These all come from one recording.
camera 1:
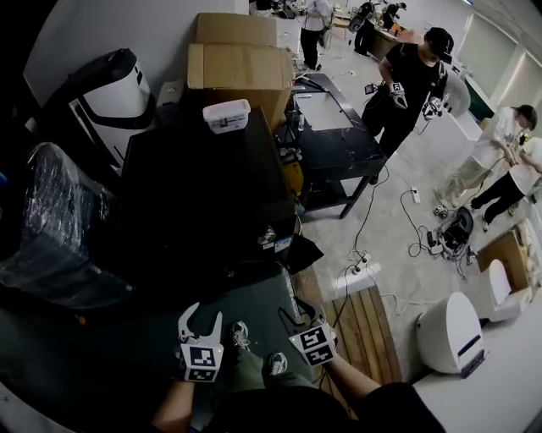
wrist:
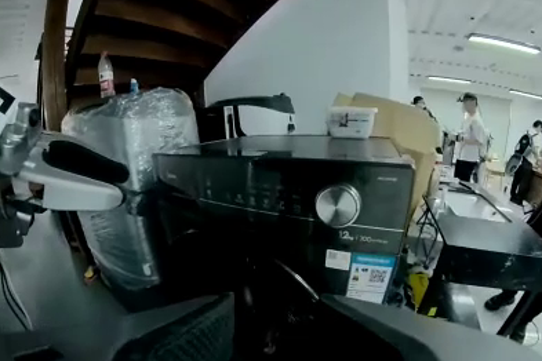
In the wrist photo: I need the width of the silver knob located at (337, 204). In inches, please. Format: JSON {"result_in": 2.5}
